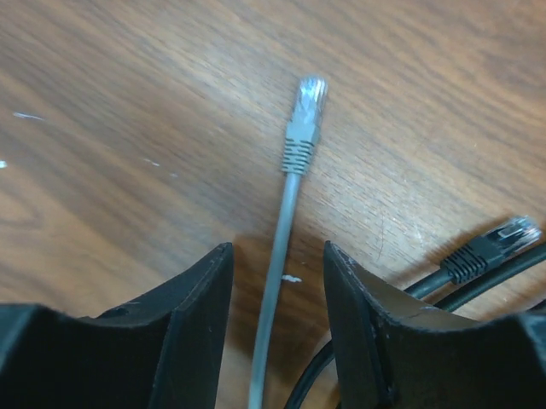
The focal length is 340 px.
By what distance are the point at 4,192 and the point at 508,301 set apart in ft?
0.807

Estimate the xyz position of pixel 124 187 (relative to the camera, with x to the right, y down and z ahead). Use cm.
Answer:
(-7.3, -1.0, 15.8)

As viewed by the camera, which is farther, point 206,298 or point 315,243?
point 315,243

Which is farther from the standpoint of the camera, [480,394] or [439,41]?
[439,41]

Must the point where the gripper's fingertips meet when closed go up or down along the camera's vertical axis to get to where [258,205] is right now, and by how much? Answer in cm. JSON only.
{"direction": "up", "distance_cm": 2.0}

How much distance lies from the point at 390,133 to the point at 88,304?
165 millimetres

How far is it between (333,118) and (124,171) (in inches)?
3.98

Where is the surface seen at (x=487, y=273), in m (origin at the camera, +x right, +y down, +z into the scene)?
(0.093, 0.028, 0.149)

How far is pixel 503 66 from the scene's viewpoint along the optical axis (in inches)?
5.92

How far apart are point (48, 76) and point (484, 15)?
20.4 cm

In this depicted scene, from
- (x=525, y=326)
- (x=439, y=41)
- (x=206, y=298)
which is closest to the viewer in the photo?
(x=525, y=326)

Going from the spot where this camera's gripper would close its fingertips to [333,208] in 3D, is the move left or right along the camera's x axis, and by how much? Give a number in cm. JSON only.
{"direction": "right", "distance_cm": 2.6}

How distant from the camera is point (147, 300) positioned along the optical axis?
8.4cm

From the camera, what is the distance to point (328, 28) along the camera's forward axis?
0.152m

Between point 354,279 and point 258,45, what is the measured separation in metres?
0.114

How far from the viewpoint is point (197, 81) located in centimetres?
15.5

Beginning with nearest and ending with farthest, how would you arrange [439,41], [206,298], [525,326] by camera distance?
[525,326]
[206,298]
[439,41]

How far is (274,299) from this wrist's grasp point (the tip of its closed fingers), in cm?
2.4

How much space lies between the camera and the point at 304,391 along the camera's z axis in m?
0.152

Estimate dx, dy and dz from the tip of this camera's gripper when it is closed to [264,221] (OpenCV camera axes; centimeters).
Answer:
(-0.6, -1.3, 0.8)

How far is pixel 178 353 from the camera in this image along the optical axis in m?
0.072

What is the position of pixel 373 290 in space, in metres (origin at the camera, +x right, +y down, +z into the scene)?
(0.027, 0.023, 0.096)

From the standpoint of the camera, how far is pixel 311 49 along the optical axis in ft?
0.501

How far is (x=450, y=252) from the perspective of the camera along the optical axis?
155 millimetres

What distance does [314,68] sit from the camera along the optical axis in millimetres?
153

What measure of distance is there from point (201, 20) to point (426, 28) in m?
0.103
